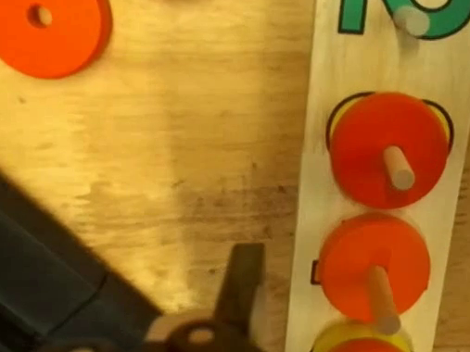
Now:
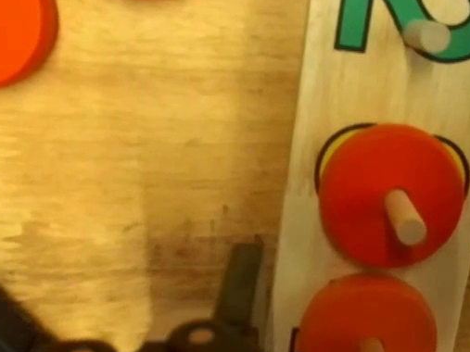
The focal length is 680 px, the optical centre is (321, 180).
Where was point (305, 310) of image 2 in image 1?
[322, 245]
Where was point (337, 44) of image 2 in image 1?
[340, 29]
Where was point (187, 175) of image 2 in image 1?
[222, 139]
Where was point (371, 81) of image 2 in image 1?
[369, 57]
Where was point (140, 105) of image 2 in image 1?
[181, 83]
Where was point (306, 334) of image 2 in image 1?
[323, 265]
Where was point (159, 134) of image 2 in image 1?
[198, 107]
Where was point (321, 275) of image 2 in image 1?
[334, 217]
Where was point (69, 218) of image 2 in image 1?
[127, 178]
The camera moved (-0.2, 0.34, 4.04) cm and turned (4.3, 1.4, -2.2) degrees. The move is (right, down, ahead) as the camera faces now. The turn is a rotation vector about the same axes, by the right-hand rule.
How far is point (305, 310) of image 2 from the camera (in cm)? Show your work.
In image 1: (322, 245)
Lens distortion: small
Corrected for the turn = (322, 245) rotated by (-4.3, -1.4, 2.2) degrees = (302, 297)
Parallax in y = 297 − 310 = -13 px
Pixels from centre = 297 − 180 = 117 px
Depth = (focal length × move down − pixels from centre × move ahead) / parallax = (680 × 0.34 − 117 × 4.04) / (-13) = (231.2 − 472.68) / (-13) = -241.48 / (-13) = 18.6 cm
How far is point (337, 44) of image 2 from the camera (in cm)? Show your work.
In image 1: (340, 29)
Lens distortion: small
Corrected for the turn = (340, 29) rotated by (-4.3, -1.4, 2.2) degrees = (328, 82)
Parallax in y = 82 − 44 = 38 px
Pixels from centre = 82 − 180 = -98 px
Depth = (focal length × move down − pixels from centre × move ahead) / parallax = (680 × 0.34 − (-98) × 4.04) / 38 = (231.2 − (-395.92)) / 38 = 627.12 / 38 = 16.5 cm
